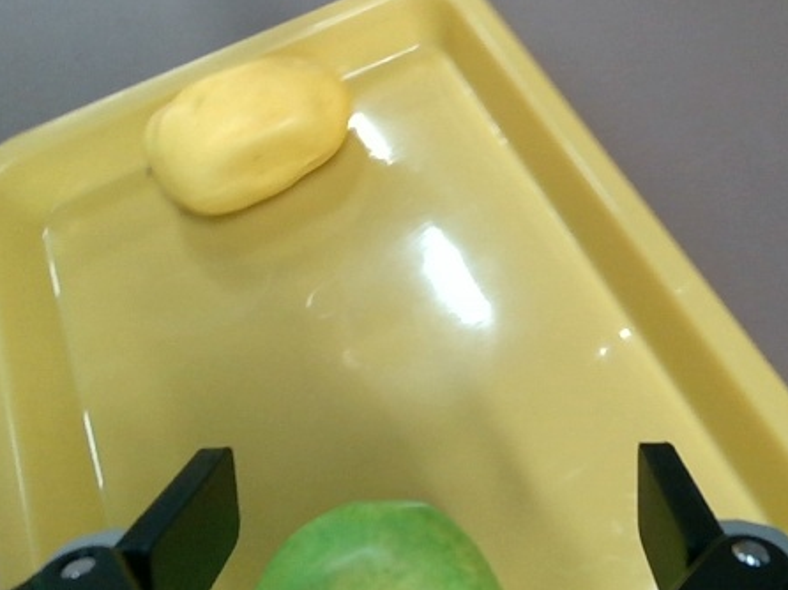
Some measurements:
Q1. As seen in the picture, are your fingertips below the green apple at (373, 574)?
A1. no

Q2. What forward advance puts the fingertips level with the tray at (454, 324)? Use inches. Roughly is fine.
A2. 5 inches

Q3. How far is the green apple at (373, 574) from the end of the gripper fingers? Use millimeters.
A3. 43 millimeters

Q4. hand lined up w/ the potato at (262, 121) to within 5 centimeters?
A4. no

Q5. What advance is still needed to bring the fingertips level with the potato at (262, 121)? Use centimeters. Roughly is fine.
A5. 14 centimeters

